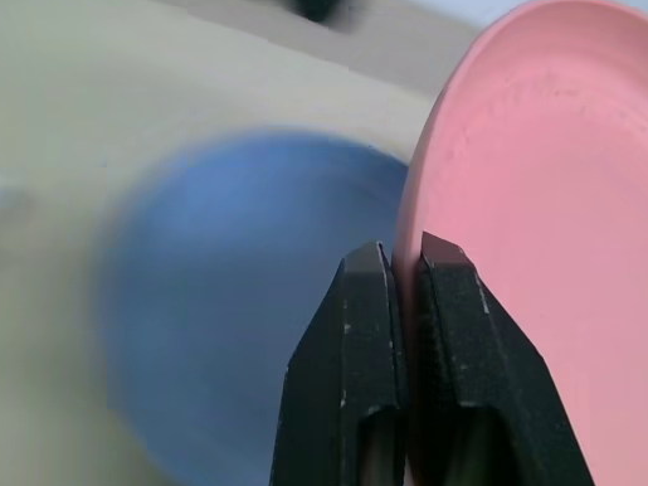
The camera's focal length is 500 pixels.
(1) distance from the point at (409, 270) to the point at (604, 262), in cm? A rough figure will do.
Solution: Close to 10 centimetres.
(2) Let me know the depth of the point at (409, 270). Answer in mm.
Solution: The depth is 80 millimetres.
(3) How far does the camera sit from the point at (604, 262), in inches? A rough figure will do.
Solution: I'd say 6 inches.
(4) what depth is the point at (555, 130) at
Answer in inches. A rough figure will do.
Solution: Its depth is about 6 inches.
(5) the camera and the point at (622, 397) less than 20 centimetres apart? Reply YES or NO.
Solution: YES
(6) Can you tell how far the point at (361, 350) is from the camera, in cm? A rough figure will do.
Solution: 6 centimetres, roughly.
